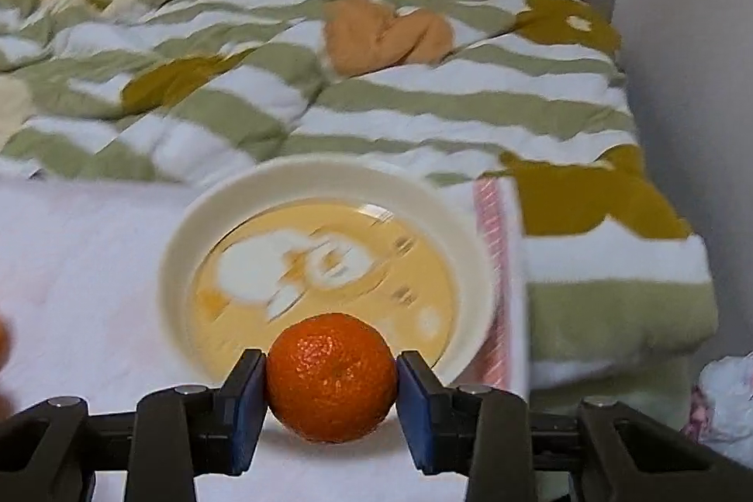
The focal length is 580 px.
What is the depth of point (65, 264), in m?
0.385
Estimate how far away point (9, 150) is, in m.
0.774
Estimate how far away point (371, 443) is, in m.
0.295
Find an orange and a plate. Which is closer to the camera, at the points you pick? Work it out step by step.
Orange: at (329, 367), depth ≈ 12.7 cm
Plate: at (295, 181), depth ≈ 40.4 cm
Compare the depths: 12.7 < 40.4
Closer: orange
